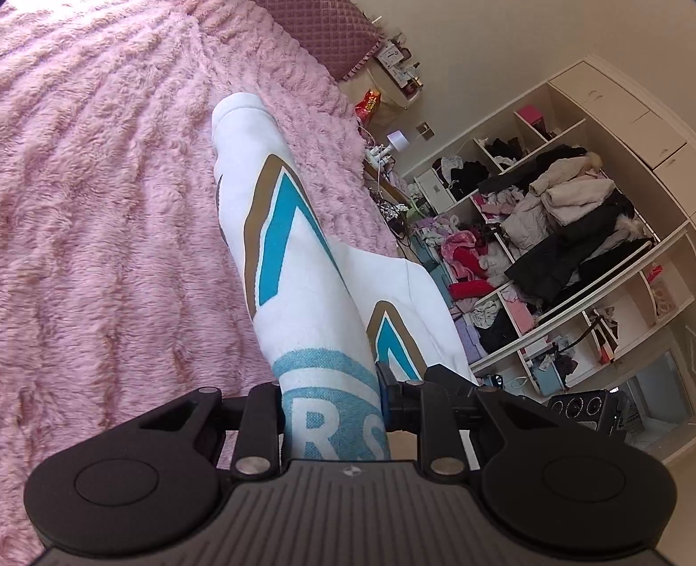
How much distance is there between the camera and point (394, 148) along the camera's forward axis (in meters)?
1.436

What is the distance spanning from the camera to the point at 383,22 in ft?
5.081

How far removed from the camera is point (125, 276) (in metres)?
0.253

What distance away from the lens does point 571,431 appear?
62mm

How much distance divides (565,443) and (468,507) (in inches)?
1.20

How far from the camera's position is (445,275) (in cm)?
220.7

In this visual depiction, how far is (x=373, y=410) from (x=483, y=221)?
252.5 centimetres

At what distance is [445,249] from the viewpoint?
2279mm

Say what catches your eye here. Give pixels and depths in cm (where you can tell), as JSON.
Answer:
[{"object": "pink fluffy blanket", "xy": [105, 194], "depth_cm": 27.1}, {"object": "small white garment", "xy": [296, 242]}]

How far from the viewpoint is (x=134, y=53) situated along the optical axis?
0.427m

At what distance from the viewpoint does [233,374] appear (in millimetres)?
297

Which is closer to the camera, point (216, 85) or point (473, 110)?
point (216, 85)

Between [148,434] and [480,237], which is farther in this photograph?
[480,237]

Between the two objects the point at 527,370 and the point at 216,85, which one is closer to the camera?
the point at 216,85

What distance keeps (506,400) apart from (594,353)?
2.349m

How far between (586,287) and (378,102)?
1.563 metres

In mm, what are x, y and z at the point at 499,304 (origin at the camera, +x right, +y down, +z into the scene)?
(986, 135, 1998)

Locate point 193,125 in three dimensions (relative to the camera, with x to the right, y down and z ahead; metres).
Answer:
(-0.266, -0.272, 0.481)
